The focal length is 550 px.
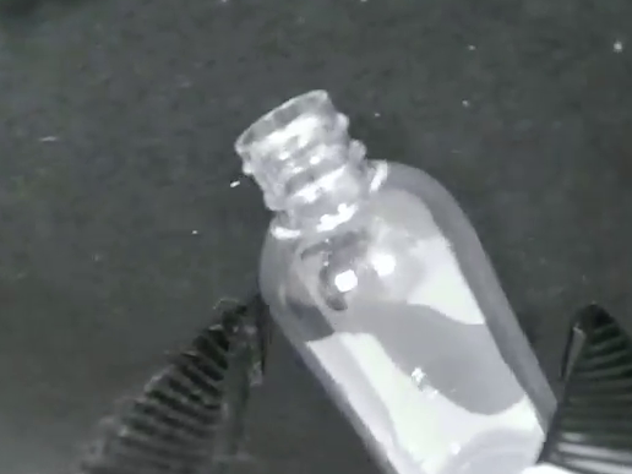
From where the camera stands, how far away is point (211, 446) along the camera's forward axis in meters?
0.090

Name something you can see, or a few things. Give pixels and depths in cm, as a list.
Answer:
- open-necked bottle (353, 248): 11.1 cm

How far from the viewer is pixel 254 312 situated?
0.395 ft

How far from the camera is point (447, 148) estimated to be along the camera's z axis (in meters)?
0.118

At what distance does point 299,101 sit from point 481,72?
0.122 feet

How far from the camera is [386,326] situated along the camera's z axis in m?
0.117

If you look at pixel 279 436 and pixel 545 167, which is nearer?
pixel 545 167

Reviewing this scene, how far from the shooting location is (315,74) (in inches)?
4.37

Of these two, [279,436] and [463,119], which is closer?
[463,119]

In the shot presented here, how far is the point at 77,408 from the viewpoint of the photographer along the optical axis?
0.482 ft

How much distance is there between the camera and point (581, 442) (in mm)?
84

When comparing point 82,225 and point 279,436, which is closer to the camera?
point 82,225

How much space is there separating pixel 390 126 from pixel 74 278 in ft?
0.263

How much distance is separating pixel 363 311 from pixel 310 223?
0.022 meters

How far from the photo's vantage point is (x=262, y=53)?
4.29 inches

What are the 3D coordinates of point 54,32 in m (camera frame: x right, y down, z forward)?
(-0.050, -0.039, 0.106)

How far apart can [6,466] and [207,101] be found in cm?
11.9

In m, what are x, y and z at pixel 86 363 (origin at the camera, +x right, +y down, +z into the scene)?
(-0.058, 0.032, 0.141)
